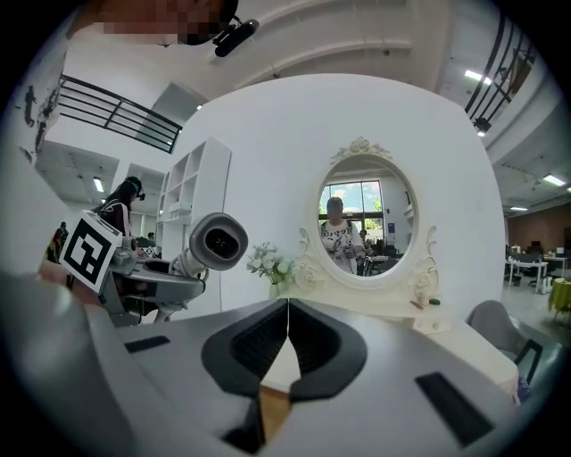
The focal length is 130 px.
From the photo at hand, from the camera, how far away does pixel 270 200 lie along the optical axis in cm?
76.4

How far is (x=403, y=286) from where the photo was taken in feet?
1.412

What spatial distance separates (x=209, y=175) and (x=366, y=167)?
1.000 metres

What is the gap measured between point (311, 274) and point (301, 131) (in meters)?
0.822

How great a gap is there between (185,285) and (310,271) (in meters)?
0.533

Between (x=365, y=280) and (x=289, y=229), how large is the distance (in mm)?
427

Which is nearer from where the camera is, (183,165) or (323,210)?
(323,210)

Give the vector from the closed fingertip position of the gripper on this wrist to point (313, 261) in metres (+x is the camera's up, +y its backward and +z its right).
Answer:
(-0.089, -0.498, 0.128)

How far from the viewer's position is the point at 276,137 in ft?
2.642

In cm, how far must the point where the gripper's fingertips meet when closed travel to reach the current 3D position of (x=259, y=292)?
74.8

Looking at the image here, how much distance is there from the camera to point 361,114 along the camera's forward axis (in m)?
0.565

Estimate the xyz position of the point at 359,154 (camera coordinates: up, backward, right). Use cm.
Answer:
(36.1, -54.5, 34.5)

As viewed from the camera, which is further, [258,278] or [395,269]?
[258,278]

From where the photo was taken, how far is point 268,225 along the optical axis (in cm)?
75.3

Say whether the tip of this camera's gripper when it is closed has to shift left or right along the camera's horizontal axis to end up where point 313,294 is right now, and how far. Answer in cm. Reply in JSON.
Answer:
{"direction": "right", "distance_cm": 13.0}

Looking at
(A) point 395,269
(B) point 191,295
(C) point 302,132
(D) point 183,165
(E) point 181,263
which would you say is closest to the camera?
(B) point 191,295

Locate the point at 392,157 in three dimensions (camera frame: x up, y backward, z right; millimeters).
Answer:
(333, -475, 474)

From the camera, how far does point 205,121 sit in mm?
1492

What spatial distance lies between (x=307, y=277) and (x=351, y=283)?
20.0cm

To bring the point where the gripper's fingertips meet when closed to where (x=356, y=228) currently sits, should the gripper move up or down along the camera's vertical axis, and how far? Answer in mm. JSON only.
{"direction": "up", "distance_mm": 66}

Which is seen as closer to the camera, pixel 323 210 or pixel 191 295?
pixel 191 295

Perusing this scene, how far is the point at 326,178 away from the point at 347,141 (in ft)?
0.793

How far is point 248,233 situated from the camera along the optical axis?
81.7cm

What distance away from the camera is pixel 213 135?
4.125 ft

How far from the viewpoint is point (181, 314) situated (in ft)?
2.166

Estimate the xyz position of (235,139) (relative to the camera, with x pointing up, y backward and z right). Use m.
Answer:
(0.817, -1.029, -0.466)

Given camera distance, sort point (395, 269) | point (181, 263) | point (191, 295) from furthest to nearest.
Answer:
point (395, 269), point (181, 263), point (191, 295)
